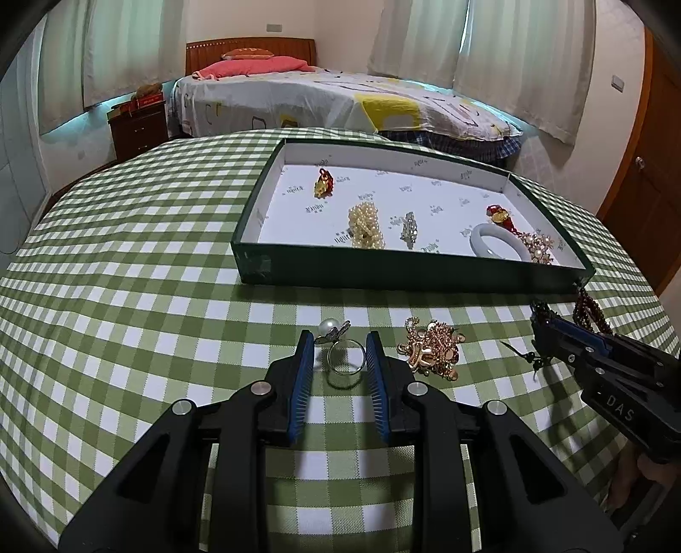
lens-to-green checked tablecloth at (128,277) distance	0.157 m
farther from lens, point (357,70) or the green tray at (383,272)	point (357,70)
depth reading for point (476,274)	0.166 m
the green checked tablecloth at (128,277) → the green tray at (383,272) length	0.195 m
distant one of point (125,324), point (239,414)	point (125,324)
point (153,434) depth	0.047 m
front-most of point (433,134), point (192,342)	point (192,342)
